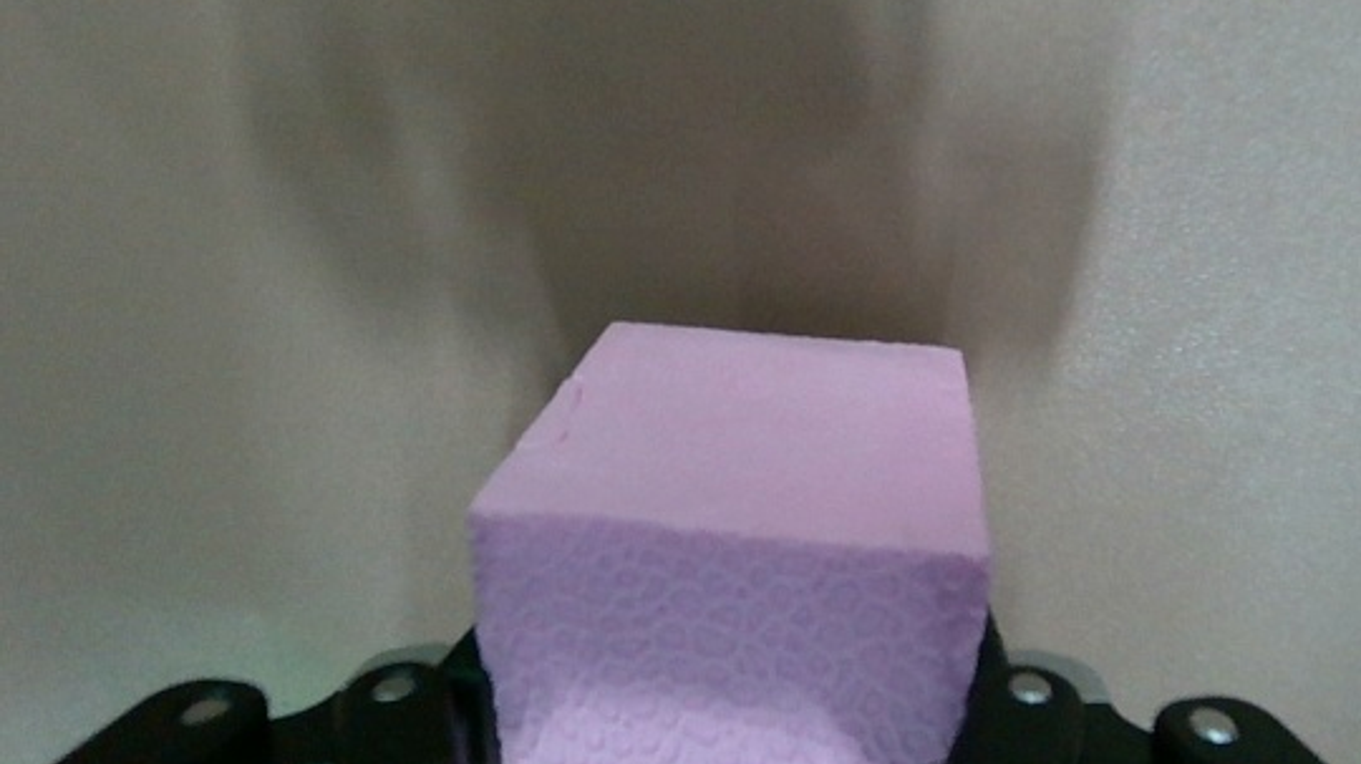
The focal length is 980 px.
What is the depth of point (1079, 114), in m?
0.158
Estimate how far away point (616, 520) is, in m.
0.110
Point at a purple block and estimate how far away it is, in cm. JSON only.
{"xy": [732, 538], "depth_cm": 10.9}
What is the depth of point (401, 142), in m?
0.175
